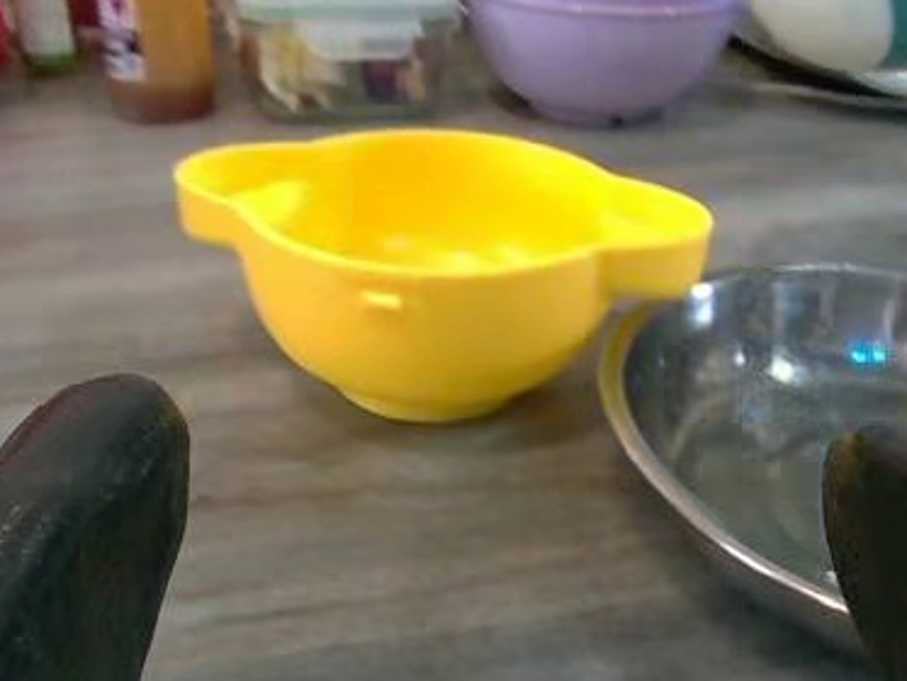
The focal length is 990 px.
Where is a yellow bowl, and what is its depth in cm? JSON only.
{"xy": [509, 273], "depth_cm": 22.5}
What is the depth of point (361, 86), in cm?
48.7
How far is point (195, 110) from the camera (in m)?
0.495
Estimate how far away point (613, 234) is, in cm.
27.3
